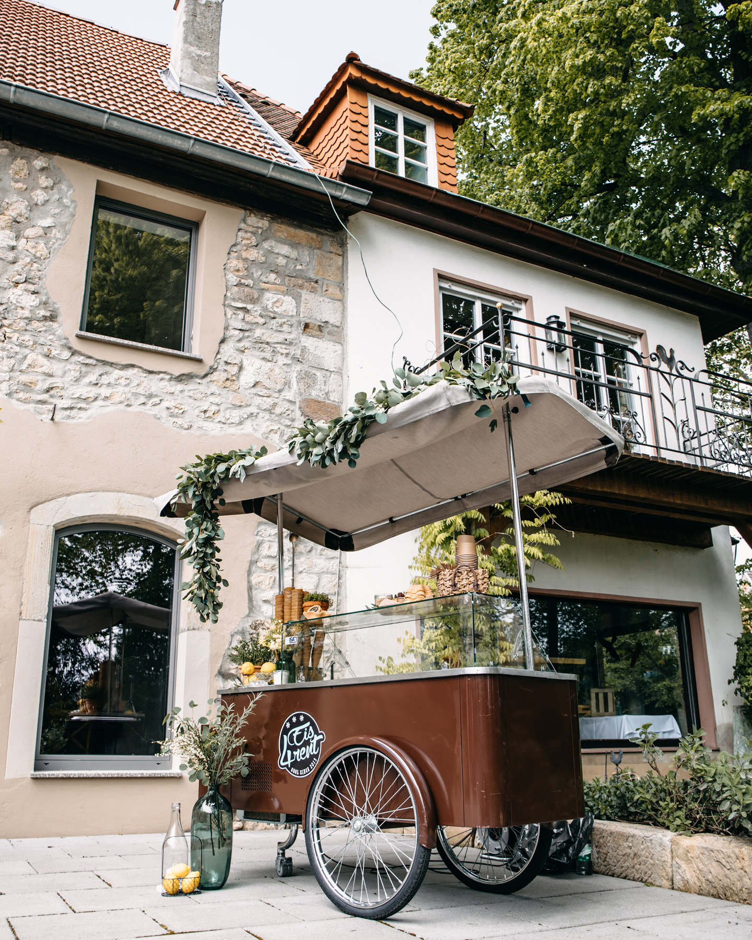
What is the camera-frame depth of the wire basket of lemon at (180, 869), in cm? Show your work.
Edges: (179, 835), (182, 894)
Real size across the line of sight ≈ 28.1 cm
Apparent size = sqrt((182 - 179)^2 + (894 - 835)^2) = 59 px
Focal length ≈ 800 px
Depth = focal length * real size / apparent size = 800 * 28.1 / 59 = 381.0 cm
